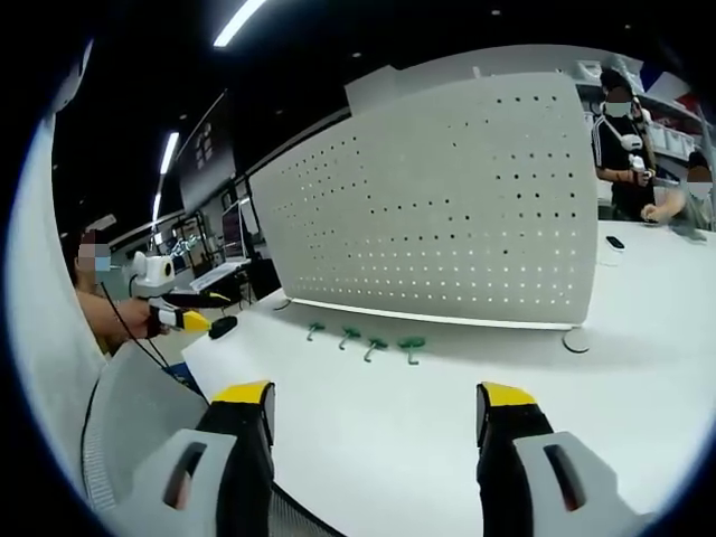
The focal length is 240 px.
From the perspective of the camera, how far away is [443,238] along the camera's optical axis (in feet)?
1.11

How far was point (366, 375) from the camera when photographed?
1.057ft

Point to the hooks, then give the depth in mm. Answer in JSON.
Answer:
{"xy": [374, 347], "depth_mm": 381}

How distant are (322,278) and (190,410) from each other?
1.335ft

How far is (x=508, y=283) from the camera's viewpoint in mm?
308

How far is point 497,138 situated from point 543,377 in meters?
0.31

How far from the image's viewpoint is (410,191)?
1.104ft

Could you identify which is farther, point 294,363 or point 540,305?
point 294,363

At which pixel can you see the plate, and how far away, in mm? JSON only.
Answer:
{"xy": [448, 201], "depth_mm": 315}

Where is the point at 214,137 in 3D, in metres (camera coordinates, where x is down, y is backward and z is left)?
(-0.506, -0.612, 0.577)

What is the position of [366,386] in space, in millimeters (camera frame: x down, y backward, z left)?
(154, -302, 8)

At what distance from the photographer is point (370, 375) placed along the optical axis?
32.0 centimetres

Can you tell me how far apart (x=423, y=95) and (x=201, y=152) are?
90.0 cm

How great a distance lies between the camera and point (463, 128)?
0.824ft

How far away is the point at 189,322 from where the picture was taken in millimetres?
270

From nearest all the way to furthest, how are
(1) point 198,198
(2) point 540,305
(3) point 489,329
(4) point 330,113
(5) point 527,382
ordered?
1. (5) point 527,382
2. (2) point 540,305
3. (3) point 489,329
4. (1) point 198,198
5. (4) point 330,113

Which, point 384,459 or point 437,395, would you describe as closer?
point 384,459

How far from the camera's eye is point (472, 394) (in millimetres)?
241

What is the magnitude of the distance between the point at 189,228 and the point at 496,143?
5592 millimetres
